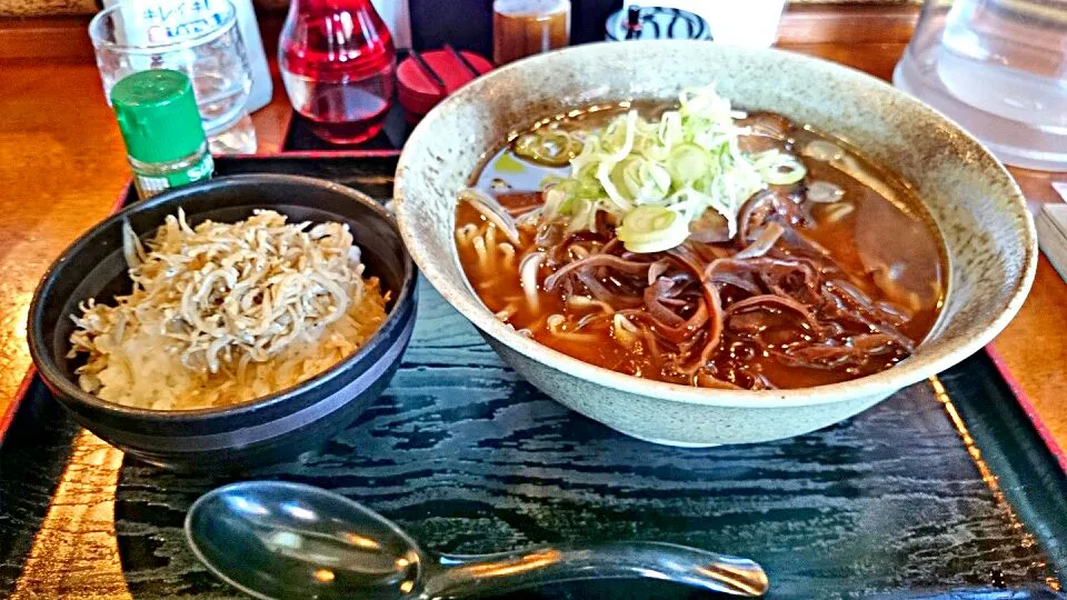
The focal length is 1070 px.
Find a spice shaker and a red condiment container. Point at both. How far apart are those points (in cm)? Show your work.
Spice shaker: at (161, 130), depth ≈ 40.3 cm
Red condiment container: at (436, 78), depth ≈ 51.1 cm
Offset in the image plane ≈ 10.3 cm
Depth offset = 51.1 − 40.3 = 10.8 cm
Straight-line distance = √(offset in the image plane² + depth offset²) = √(10.3² + 10.8²) = 14.9 cm
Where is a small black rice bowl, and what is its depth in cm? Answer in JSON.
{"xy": [261, 415], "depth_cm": 32.4}
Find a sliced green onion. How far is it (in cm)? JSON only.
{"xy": [652, 229], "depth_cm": 37.8}
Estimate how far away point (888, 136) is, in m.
0.433
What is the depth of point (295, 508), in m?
0.339
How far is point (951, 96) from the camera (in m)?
0.535
